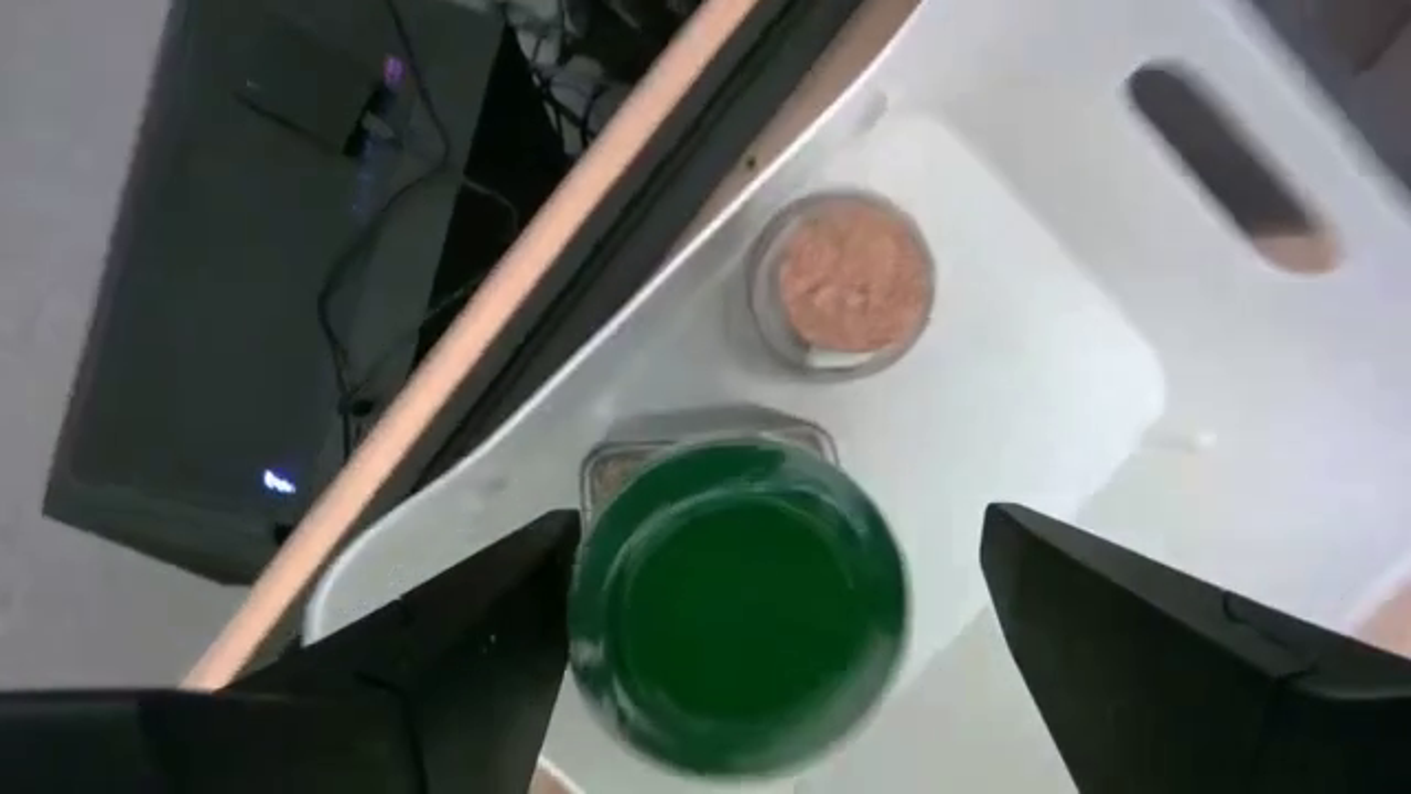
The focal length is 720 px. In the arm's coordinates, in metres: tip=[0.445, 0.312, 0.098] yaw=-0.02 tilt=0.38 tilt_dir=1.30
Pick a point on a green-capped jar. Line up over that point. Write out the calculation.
Green-capped jar: pixel (739, 607)
Spot straight below the gripper: (777, 529)
Error right in the picture ≈ -0.009 m
Error up in the picture ≈ -0.006 m
Picture right, in the arm's axes = (cos(yaw), sin(yaw)) = (cos(-0.02), sin(-0.02)) = (1.000, -0.020)
Picture up, in the arm's axes = (-sin(yaw), cos(yaw)) = (0.020, 1.000)
Move = error right · picture right + error up · picture up = -0.009 · (1.000, -0.020) + (-0.006) · (0.020, 1.000) = (-0.009, -0.006) m
Target = tip + move = (0.445, 0.312) + (-0.009, -0.006) = (0.436, 0.306) m
Distance to move = √((-0.009)² + (-0.006)²) = 0.011 m
Lined up before the move (within 0.02 m)? 0.011 < 0.02, so yes
